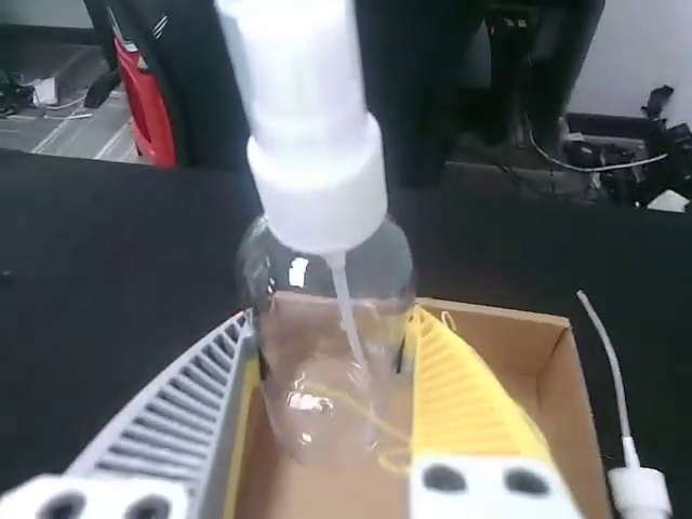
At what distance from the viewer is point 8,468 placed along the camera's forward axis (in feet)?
1.177

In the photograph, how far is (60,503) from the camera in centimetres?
7.1

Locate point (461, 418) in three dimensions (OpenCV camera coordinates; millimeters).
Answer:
(22, 31, 96)

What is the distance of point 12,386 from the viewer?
433 mm

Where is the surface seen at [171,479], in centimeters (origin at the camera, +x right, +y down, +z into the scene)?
(-3.0, 3.7, 8.3)

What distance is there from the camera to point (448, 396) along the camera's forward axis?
10.2cm

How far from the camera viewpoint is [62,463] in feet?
1.159

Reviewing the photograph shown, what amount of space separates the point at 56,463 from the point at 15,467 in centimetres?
3.5

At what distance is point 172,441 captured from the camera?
0.293ft

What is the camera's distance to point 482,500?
7.3 cm

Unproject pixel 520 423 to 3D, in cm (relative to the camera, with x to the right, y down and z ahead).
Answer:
(3.2, 3.0, 9.2)

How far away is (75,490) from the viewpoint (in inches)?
2.86

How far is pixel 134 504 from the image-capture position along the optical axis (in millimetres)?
71

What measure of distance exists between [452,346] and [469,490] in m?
0.043
